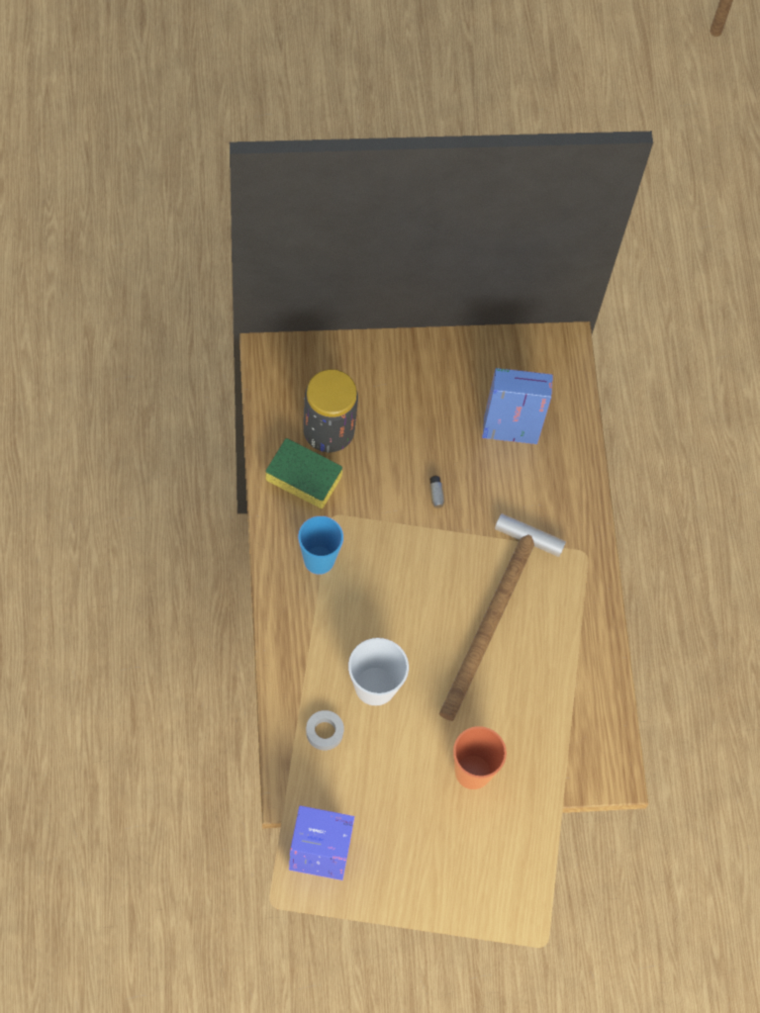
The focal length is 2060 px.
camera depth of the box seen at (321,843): 2.90 meters.
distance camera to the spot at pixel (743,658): 3.98 meters.
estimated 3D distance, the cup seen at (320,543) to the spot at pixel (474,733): 0.40 meters.
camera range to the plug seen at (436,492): 3.23 meters.
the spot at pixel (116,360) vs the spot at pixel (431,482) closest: The spot at pixel (431,482).
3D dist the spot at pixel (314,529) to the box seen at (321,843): 0.51 meters.
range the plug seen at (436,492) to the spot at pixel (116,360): 1.15 meters.
